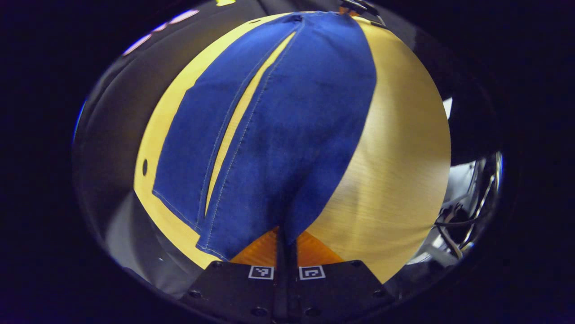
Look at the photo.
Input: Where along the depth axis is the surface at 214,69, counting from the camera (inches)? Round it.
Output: approx. 9 in
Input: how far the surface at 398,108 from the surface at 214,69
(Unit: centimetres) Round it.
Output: approx. 35 cm
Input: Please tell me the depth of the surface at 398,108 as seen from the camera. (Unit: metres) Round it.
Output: approx. 0.13 m
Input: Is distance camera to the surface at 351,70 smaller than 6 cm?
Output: nope
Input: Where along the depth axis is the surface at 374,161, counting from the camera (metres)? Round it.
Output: approx. 0.14 m
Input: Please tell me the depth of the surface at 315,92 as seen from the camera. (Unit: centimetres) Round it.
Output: approx. 16 cm
